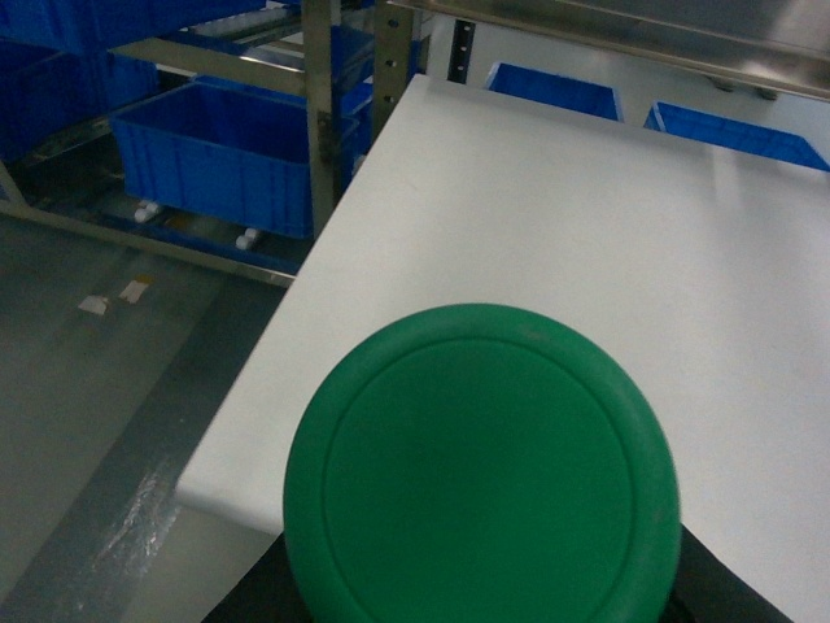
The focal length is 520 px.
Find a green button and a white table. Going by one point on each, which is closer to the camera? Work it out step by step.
Green button: at (483, 467), depth ≈ 6.4 cm
White table: at (584, 219), depth ≈ 45.4 cm
Comparison: 6.4 < 45.4
Closer: green button
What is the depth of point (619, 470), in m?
0.064
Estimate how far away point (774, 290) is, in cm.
42.4
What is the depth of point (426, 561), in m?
0.062
